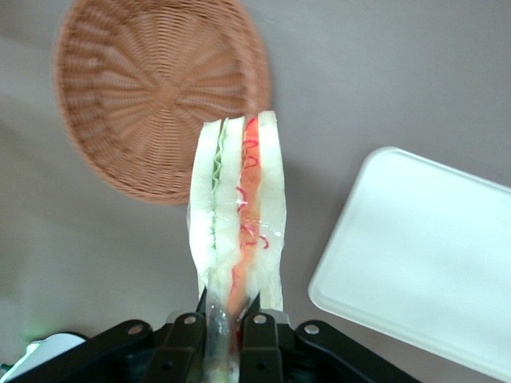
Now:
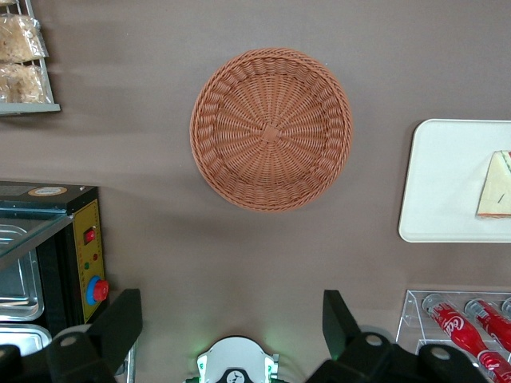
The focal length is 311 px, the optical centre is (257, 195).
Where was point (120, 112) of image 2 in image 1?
out of view
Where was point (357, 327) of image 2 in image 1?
on the gripper
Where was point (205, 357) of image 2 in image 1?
[36, 345]
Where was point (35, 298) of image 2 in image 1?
out of view
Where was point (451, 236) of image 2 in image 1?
[382, 322]
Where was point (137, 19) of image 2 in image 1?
out of view
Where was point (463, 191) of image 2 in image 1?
[416, 266]
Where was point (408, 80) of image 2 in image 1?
[379, 80]
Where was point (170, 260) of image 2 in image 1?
[25, 216]
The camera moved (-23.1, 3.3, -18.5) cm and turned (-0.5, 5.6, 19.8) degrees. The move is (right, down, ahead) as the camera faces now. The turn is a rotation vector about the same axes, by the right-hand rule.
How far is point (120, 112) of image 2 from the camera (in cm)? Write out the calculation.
Same point in image 1: out of view, so can't triangulate
Depth by eye ~ 59.4 cm
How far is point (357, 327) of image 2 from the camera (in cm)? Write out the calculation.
Same point in image 1: it moves with the camera, so can't triangulate
Depth by eye ~ 11.5 cm
